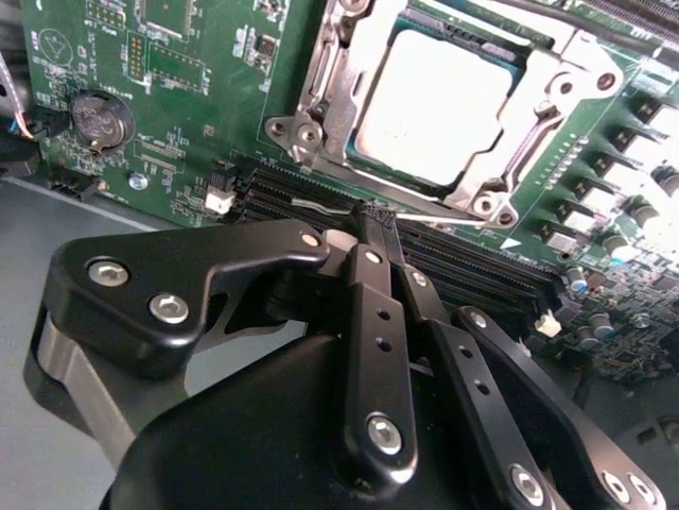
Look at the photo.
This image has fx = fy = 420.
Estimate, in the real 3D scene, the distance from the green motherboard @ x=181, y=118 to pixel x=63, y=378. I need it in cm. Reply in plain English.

Straight line: 11.5cm.

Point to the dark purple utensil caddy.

I don't see a dark purple utensil caddy.

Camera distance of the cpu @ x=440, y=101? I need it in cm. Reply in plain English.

Maybe 13.3cm.

